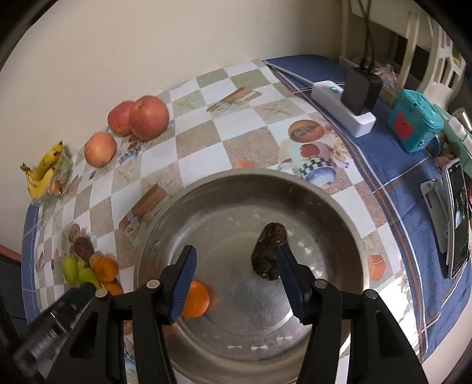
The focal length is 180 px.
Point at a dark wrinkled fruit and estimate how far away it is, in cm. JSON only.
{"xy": [269, 251], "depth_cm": 15.2}
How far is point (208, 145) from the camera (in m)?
0.238
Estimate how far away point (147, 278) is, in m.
0.170
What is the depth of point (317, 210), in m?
0.167
